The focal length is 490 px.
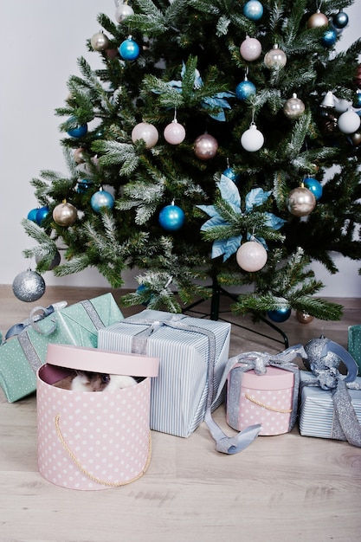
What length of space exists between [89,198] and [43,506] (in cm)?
90

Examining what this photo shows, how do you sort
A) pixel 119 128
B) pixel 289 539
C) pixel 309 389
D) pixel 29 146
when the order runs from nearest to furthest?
pixel 289 539 → pixel 309 389 → pixel 119 128 → pixel 29 146

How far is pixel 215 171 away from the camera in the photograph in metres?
1.50

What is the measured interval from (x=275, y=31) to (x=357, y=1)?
2.74 feet

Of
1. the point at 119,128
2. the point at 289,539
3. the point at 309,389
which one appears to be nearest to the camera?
the point at 289,539

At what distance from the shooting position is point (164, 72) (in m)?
1.51

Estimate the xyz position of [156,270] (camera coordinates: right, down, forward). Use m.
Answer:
(-0.07, 0.00, 1.42)

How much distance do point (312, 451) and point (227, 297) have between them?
1148 millimetres

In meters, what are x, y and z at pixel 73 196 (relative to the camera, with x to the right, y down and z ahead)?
(-0.34, -0.24, 1.55)

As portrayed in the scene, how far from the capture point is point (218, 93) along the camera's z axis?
1.34m

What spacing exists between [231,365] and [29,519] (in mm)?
512

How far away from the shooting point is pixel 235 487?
2.98 feet

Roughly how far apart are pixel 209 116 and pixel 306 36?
329mm

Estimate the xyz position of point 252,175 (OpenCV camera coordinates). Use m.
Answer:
(0.21, -0.27, 1.41)

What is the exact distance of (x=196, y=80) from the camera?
134 centimetres

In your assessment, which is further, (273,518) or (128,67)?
(128,67)

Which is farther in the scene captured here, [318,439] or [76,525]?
[318,439]

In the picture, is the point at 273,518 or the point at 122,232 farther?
the point at 122,232

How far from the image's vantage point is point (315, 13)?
54.6 inches

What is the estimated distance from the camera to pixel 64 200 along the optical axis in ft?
4.93

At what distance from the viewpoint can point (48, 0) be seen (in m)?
1.95

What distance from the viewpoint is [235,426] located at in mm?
1110

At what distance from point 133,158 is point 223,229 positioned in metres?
0.32
